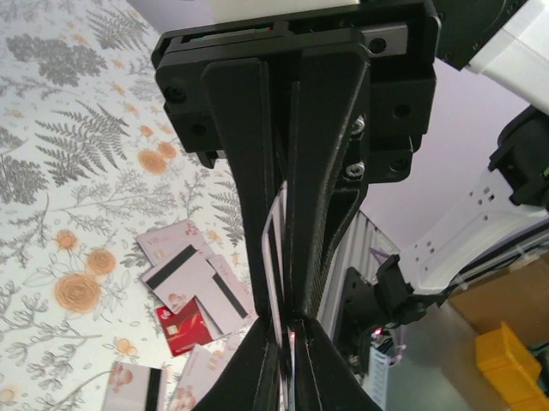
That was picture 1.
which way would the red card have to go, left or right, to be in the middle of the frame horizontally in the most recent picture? right
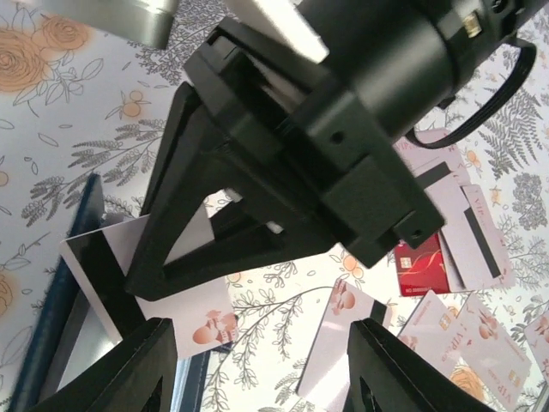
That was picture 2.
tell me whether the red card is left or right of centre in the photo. right
